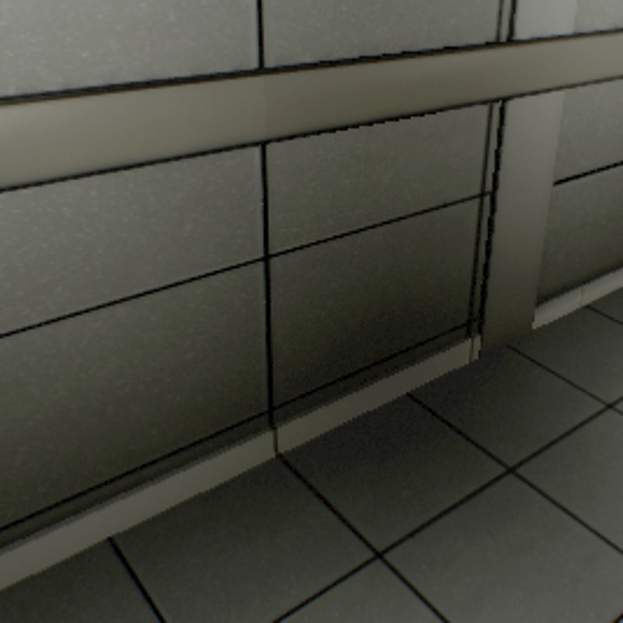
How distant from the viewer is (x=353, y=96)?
1867 millimetres

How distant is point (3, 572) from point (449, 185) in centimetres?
154

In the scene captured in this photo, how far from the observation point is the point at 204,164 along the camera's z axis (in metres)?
1.77

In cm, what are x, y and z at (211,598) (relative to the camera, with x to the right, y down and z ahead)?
(-22, 66, 189)

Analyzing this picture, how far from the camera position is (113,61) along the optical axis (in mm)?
1553

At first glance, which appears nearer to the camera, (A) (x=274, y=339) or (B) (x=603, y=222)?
(A) (x=274, y=339)

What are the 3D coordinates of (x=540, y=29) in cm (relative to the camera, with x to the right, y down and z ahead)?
(72, -88, 218)

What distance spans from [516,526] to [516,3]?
1.49 m

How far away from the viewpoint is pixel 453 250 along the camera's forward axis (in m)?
2.42

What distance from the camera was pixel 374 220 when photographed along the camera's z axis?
2.15 m

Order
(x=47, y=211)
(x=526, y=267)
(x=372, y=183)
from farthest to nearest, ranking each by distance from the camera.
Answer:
(x=526, y=267)
(x=372, y=183)
(x=47, y=211)

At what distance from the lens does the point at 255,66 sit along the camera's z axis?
1730 millimetres

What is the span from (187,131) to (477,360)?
1477mm

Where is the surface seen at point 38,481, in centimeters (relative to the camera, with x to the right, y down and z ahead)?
(-61, 38, 190)

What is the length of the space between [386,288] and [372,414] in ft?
1.41

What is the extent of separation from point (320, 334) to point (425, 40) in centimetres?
89

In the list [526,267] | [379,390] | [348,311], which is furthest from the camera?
[526,267]

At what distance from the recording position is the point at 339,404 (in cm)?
237

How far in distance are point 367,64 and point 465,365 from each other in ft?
4.07

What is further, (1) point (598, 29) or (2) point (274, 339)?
(1) point (598, 29)

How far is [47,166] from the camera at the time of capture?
5.03 ft

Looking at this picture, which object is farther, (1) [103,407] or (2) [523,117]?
(2) [523,117]

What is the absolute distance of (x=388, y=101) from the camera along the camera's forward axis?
1.94 m
